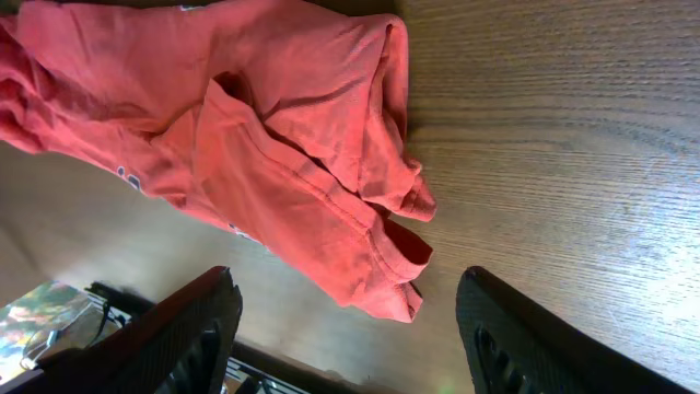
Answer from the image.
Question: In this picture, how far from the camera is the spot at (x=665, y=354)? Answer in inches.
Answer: around 8.4 in

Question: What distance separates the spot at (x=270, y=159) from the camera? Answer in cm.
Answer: around 22.4 cm

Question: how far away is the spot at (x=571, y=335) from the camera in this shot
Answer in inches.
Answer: around 2.6 in

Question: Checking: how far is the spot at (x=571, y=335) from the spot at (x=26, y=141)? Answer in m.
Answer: around 0.488 m

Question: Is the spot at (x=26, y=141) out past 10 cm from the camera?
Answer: yep

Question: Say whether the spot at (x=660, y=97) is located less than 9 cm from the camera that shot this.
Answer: nope

